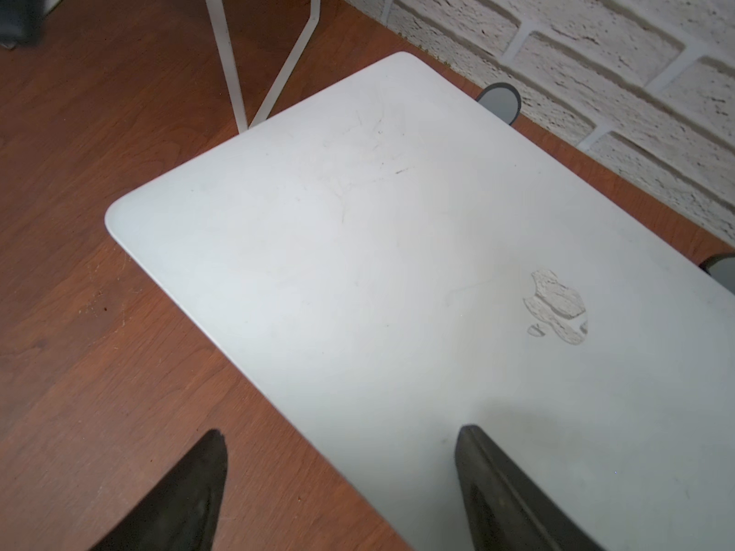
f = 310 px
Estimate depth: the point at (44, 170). approx. 0.279 metres
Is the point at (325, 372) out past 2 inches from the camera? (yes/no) yes
